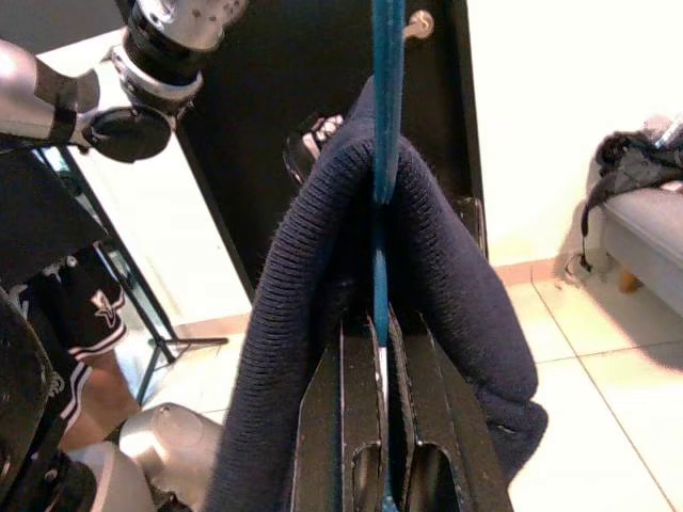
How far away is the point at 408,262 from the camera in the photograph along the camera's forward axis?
0.09 m

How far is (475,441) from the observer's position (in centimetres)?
6.7

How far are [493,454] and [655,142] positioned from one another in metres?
1.26

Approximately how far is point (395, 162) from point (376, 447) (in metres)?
0.05

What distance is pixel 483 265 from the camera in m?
0.11

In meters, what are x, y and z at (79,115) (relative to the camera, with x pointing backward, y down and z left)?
(-0.337, -0.105, 0.203)

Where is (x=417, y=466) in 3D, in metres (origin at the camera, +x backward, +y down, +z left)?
(-0.067, 0.034, -0.013)

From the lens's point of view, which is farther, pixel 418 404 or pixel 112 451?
pixel 112 451

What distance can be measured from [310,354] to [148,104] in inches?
12.84

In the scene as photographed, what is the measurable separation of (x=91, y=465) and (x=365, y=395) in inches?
13.80

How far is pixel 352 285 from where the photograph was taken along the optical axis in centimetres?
9.2

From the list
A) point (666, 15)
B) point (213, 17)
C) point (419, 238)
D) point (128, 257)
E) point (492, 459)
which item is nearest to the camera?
point (492, 459)

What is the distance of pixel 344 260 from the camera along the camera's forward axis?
0.09 m

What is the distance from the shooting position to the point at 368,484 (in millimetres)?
65

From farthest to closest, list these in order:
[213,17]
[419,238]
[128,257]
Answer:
[128,257] > [213,17] > [419,238]

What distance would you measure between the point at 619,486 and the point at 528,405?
39.86 inches

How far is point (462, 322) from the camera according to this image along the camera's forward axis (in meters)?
0.10

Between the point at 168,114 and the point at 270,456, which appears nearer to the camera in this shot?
the point at 270,456

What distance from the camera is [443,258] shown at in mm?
91

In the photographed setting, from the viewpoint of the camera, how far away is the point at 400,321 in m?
0.09

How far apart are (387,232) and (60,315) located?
0.93 m

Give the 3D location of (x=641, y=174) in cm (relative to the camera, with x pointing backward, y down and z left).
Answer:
(-102.6, -18.2, -73.1)
